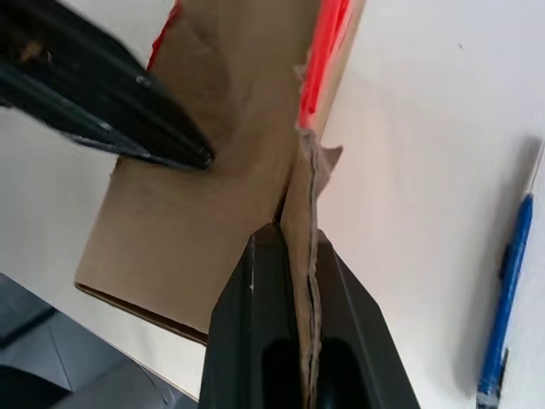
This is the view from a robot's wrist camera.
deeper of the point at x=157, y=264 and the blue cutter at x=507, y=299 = blue cutter at x=507, y=299
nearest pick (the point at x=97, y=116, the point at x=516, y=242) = point at x=97, y=116
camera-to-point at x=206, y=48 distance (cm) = 12
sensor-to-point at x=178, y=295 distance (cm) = 10
